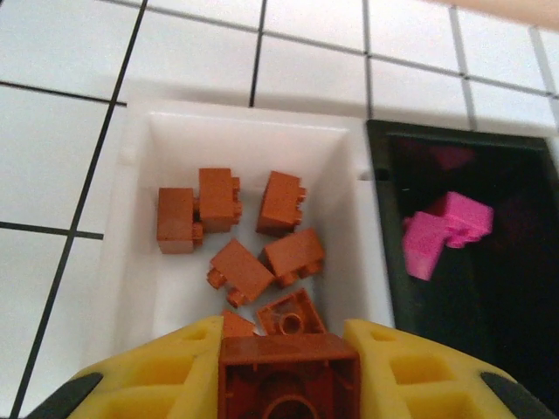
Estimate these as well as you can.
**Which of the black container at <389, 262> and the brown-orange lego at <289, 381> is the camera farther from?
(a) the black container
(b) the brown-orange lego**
a

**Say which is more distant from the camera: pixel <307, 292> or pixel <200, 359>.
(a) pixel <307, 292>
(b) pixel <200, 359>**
a

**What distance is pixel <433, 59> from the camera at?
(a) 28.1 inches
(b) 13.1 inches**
b

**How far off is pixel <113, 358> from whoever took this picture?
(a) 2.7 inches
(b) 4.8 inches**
a

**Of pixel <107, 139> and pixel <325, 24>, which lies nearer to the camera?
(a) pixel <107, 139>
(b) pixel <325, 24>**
a

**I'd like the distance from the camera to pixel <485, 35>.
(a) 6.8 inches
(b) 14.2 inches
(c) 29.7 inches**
b

